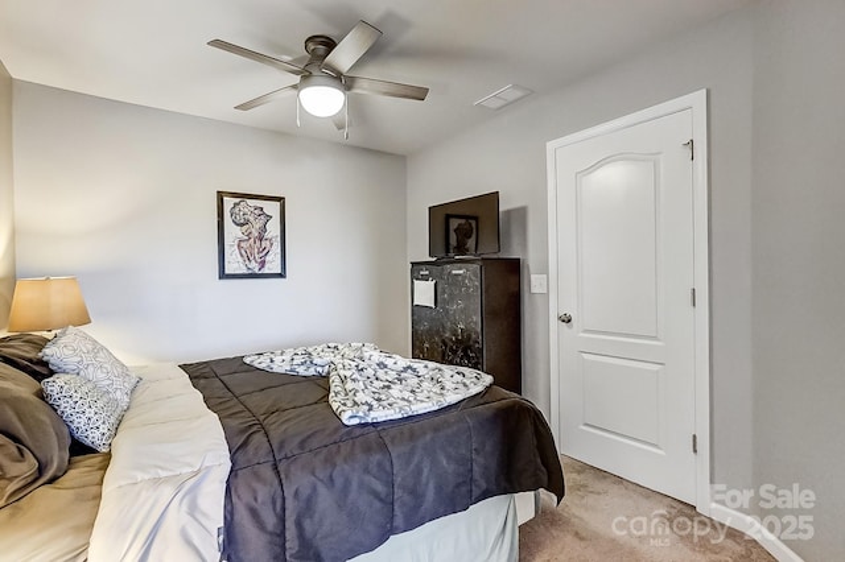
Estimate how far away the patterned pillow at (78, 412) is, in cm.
132.0
